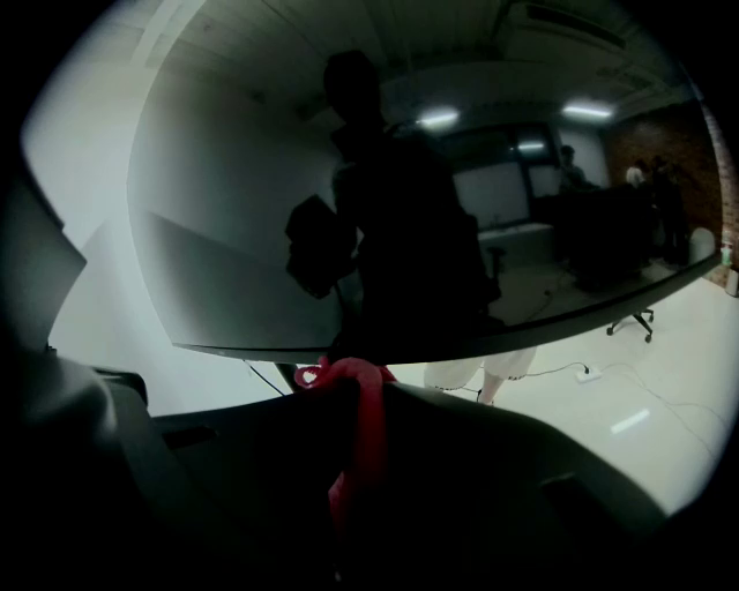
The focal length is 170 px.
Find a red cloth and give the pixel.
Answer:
[361,434]

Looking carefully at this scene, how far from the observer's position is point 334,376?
0.357ft
